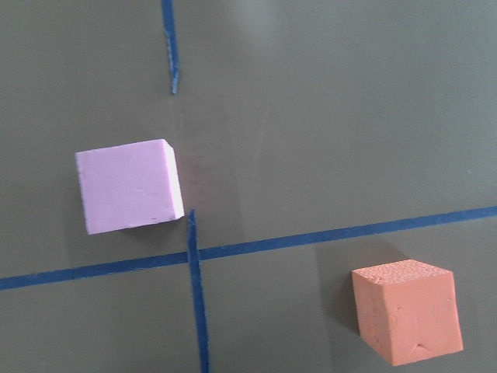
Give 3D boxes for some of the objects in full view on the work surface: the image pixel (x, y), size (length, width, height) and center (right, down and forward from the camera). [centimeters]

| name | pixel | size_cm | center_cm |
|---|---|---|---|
| pink foam cube | [407, 311] | [6.3, 6.2, 6.2] | [12.7, 9.9, 30.1] |

